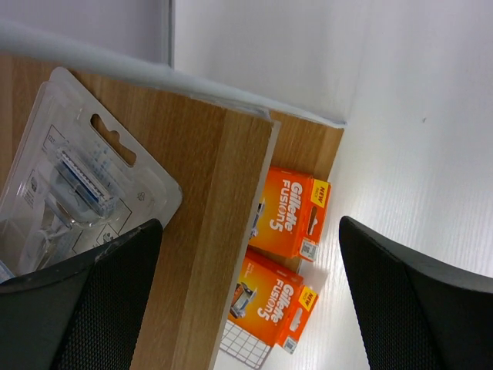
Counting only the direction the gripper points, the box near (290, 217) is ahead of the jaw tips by 11.7 cm.
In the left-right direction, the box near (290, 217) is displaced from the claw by 4.8 cm right.
